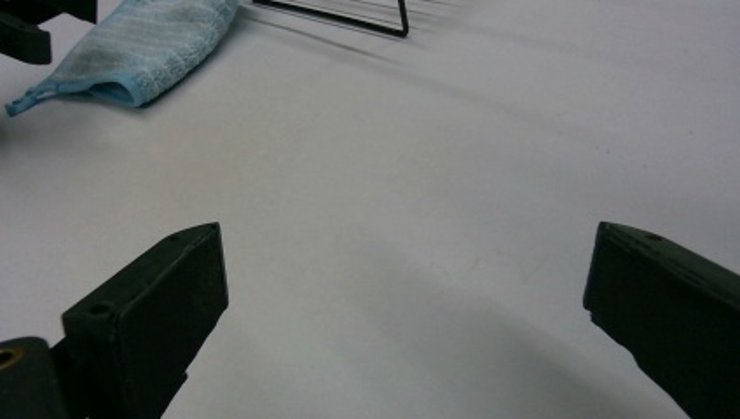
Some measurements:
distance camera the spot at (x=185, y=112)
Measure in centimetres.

It's 26.7 cm away.

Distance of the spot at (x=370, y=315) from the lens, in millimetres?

Depth: 144 mm.

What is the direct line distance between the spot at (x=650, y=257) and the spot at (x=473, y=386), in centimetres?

About 7.2 cm apart.

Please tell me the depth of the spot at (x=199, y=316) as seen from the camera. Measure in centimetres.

Maybe 7.9 cm.

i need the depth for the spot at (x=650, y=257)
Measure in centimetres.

The camera is 7.2 cm from the spot at (x=650, y=257).

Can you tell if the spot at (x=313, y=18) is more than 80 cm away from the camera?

No

